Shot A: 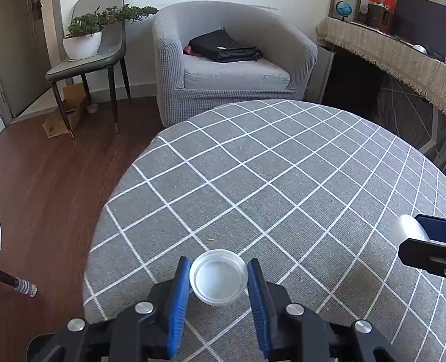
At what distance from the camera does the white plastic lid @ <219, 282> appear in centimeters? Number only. 11.6
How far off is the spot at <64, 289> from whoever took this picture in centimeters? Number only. 55.5
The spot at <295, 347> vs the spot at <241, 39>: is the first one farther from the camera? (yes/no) no
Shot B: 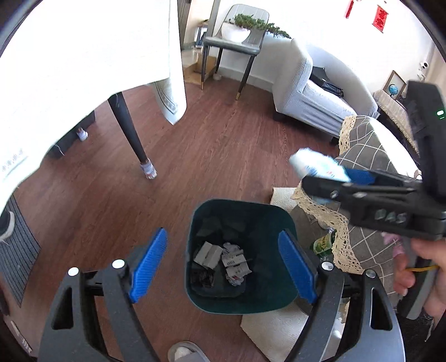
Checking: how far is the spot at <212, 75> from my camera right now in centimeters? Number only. 139.7
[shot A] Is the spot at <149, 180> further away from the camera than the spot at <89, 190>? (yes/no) no
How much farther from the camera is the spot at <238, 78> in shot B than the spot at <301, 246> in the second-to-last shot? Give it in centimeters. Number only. 130.9
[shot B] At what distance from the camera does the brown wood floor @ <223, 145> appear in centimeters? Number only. 85.7
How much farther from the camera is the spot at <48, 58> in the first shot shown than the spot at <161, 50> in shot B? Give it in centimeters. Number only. 151.0
